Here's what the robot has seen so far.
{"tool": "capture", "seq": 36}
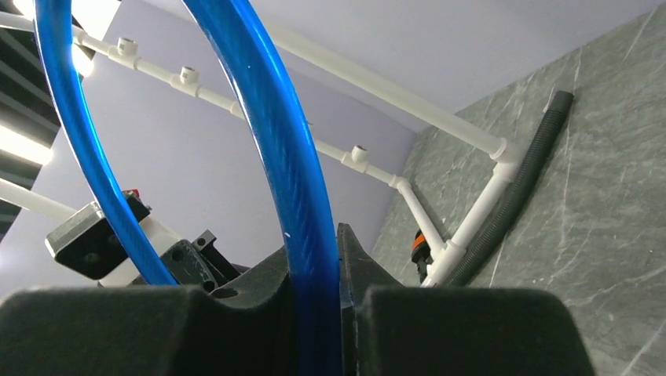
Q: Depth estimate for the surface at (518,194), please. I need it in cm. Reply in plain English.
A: About 45 cm.
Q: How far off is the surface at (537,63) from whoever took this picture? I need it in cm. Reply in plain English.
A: I'd estimate 55 cm.
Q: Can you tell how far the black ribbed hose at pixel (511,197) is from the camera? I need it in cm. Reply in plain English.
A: Looks like 46 cm.
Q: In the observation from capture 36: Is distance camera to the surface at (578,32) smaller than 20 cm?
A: no
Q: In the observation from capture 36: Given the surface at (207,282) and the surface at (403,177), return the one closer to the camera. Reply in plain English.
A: The surface at (207,282) sits closer.
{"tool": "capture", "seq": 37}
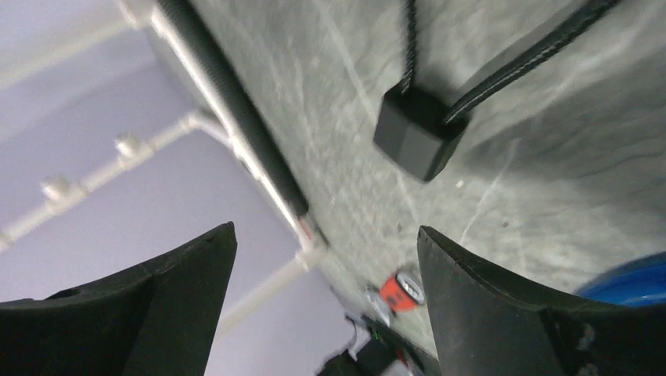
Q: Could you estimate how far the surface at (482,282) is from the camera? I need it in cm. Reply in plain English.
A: The depth is 8 cm.
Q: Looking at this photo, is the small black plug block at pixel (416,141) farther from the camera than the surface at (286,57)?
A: no
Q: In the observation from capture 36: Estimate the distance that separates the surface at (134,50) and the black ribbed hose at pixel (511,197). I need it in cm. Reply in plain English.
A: About 84 cm apart.
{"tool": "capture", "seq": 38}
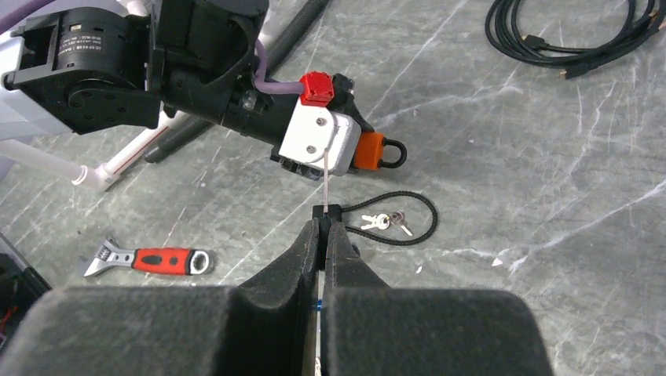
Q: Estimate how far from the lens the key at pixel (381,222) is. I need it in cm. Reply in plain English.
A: The key at pixel (381,222) sits about 38 cm away.
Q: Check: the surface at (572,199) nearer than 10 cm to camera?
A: no
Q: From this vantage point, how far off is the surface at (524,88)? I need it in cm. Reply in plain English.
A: Close to 38 cm.
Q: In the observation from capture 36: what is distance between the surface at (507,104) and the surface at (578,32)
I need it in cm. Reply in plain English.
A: I get 16 cm.
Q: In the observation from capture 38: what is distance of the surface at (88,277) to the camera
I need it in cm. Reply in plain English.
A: Maybe 51 cm.
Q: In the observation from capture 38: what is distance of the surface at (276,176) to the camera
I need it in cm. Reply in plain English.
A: 46 cm.
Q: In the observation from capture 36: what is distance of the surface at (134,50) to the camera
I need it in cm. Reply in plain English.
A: Estimated at 78 cm.
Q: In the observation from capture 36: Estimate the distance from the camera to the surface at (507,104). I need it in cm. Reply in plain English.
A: Estimated at 60 cm.
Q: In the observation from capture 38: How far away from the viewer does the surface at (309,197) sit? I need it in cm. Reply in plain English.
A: Roughly 43 cm.
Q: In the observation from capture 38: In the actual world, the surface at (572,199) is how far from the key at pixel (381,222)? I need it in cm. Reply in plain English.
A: About 19 cm apart.
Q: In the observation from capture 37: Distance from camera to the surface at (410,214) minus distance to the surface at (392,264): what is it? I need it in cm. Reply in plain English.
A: Around -10 cm, I think.
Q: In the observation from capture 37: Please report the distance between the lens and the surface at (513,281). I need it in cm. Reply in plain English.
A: It's 8 cm away.
